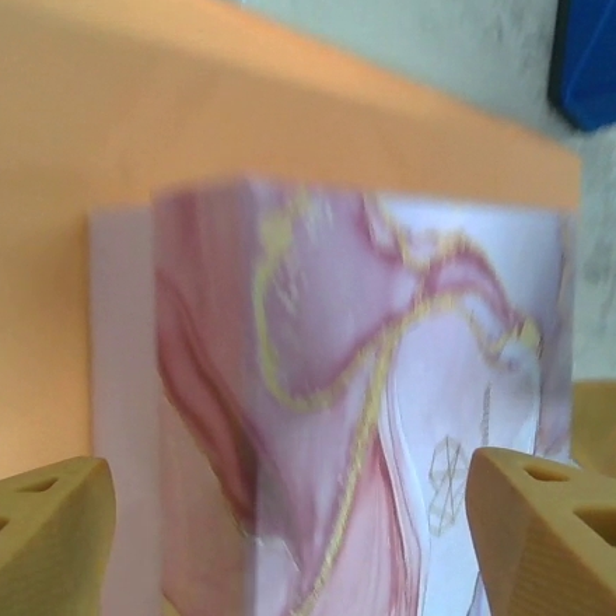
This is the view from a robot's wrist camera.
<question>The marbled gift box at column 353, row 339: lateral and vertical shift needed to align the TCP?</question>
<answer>1.2 cm to the right; 1.2 cm up</answer>
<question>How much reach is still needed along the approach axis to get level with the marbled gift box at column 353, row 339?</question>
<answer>2.7 cm</answer>
